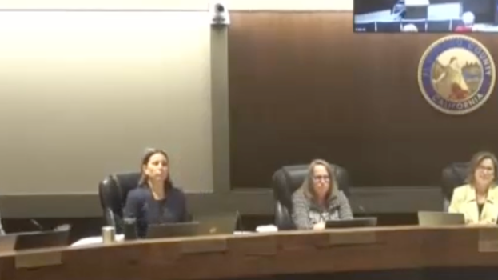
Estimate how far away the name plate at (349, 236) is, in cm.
797.3
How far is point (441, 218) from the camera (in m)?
8.156
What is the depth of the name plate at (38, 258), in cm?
723.4
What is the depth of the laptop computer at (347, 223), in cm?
816.4
